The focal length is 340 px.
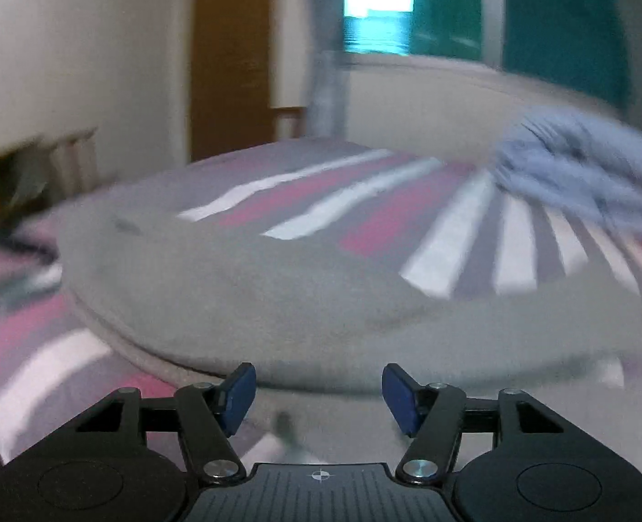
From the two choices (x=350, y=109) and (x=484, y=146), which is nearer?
(x=484, y=146)

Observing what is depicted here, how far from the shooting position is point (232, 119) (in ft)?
6.689

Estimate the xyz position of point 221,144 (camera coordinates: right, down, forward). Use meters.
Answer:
(-0.677, -0.810, 2.147)

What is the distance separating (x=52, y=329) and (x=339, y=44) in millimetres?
1812

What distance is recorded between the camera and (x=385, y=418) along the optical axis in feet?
0.598

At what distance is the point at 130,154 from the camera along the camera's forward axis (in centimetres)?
197.1

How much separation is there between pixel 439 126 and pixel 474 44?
51.6 centimetres

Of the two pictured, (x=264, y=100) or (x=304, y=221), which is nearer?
(x=304, y=221)

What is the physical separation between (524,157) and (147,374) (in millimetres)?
855

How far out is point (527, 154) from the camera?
68.6 centimetres

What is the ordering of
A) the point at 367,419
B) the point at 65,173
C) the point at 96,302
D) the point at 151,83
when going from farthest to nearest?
1. the point at 151,83
2. the point at 65,173
3. the point at 96,302
4. the point at 367,419

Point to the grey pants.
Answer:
(276, 302)

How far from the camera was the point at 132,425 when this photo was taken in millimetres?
64

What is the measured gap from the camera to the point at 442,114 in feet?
5.013

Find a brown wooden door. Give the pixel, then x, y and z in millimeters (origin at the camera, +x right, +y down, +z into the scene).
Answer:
(230, 61), at (-583, -1318, 1872)

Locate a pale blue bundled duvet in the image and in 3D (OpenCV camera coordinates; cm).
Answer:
(585,179), at (64.0, -21.4, 61.7)

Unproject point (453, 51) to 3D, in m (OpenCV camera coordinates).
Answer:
(0.678, -1.100, 1.400)

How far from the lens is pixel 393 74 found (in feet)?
5.121

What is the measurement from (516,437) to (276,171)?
0.785m

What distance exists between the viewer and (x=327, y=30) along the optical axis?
4.887 ft
